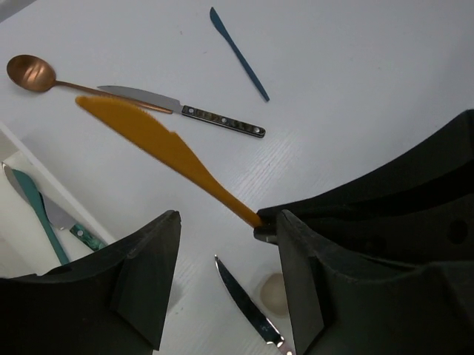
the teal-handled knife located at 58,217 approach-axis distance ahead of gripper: 94 mm.
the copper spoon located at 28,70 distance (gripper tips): 376 mm.
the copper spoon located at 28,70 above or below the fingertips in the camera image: Above.
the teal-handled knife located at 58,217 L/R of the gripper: Left.
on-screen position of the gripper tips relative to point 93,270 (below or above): Above.
